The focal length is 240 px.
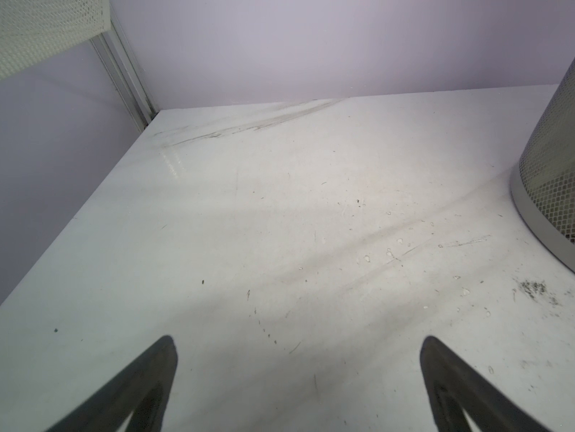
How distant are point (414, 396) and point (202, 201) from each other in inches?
9.16

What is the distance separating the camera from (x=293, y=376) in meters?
0.15

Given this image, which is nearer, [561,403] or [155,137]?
[561,403]

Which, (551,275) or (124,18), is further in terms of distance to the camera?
(124,18)

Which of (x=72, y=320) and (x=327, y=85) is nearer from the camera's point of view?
(x=72, y=320)

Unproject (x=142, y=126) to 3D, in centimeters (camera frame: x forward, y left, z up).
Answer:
(44.3, 25.5, 14.8)

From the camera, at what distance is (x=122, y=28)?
0.37 meters

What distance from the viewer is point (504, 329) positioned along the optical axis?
148mm

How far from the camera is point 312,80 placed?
394 mm

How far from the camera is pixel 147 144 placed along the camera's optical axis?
35.1cm

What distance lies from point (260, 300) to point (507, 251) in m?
0.20

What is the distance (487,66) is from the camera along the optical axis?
1.166 feet

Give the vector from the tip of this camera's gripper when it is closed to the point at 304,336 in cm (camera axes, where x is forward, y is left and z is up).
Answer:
(6.7, -0.6, -2.6)

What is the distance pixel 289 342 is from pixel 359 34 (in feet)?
1.27

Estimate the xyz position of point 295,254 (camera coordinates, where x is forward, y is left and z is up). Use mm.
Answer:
(204, -8, -30)

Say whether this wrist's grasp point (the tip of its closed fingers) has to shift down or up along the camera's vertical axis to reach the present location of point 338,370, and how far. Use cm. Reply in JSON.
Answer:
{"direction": "down", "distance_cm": 3.9}

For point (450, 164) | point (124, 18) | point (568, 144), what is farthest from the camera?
point (124, 18)

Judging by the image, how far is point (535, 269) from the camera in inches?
6.69

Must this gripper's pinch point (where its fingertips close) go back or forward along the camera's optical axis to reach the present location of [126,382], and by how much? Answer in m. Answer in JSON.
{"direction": "back", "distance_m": 0.023}

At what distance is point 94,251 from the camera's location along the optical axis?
23.4 centimetres

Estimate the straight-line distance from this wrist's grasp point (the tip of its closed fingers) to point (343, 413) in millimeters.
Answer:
71

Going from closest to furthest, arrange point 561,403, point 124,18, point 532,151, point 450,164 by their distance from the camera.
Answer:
point 561,403, point 532,151, point 450,164, point 124,18

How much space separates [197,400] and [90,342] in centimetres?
9.3

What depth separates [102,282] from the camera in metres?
0.21

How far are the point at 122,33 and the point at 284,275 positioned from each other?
1.385ft

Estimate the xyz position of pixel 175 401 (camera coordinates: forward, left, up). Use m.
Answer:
(0.150, 0.066, -0.103)

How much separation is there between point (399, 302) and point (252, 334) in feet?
0.34
